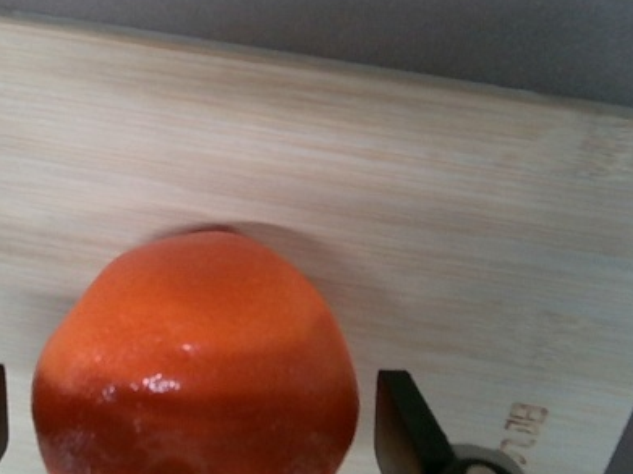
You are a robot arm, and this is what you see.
Since the small orange at (196,387) won't move, the wooden cutting board at (33,143) must go to the right in the image to meet it.
In this shot, the vertical image direction of the wooden cutting board at (33,143) with respect to the small orange at (196,387) is up.
